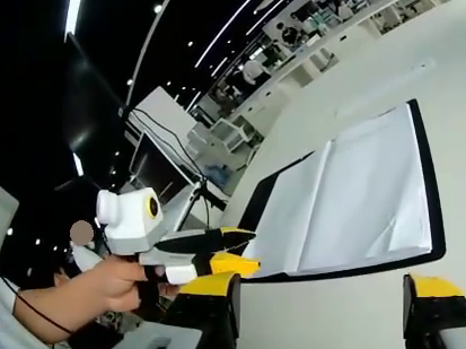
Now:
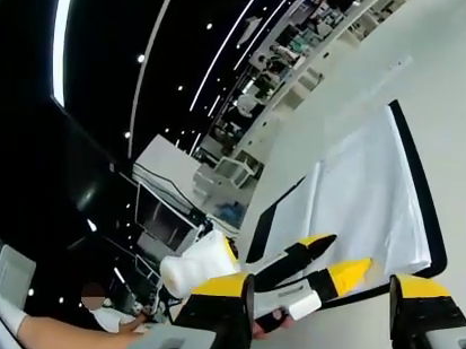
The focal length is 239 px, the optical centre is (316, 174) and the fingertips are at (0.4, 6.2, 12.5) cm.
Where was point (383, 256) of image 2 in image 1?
[387, 238]
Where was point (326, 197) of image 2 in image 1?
[334, 175]
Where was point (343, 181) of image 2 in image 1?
[353, 164]
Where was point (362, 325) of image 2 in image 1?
[363, 298]
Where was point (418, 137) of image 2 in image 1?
[431, 138]
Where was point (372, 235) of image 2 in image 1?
[378, 218]
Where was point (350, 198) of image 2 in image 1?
[359, 181]
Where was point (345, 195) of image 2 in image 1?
[354, 178]
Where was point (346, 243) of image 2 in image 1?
[352, 221]
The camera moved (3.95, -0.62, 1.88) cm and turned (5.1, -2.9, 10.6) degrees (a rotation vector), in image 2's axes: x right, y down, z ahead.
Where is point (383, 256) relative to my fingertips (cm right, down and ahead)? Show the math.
Match in image 1: (387, 238)
Lens distortion: small
With the camera's turn undone = (387, 238) rotated by (-5.1, 2.9, -10.6) degrees = (416, 247)
Shift in x = 416 − 383 = 33 px
Pixels from centre = 416 − 316 = 100 px
Depth = (focal length × move right − pixels from centre × move ahead) / shift = (239 × 3.95 − 100 × 1.88) / 33 = (944.05 − 188) / 33 = 756.05 / 33 = 22.9 cm
Right of the camera ≈ 6.9 cm
Down from the camera ≈ 8.4 cm
From the fingertips = (right, down, depth) − fingertips = (6.9, 8.4, 22.9) − (0.4, 6.2, 12.5) = (6.5, 2.2, 10.4) cm
Between the fingers? no
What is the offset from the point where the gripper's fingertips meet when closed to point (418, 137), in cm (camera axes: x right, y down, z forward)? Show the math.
Match in image 1: (431, 138)
Lens distortion: too large to triangulate
Depth ≈ 29.4 cm
Right of the camera ≈ 13.5 cm
Down from the camera ≈ -5.0 cm
From the fingertips = (right, down, depth) − fingertips = (13.5, -5.0, 29.4) − (0.4, 6.2, 12.5) = (13.1, -11.2, 16.9) cm
Between the fingers? no
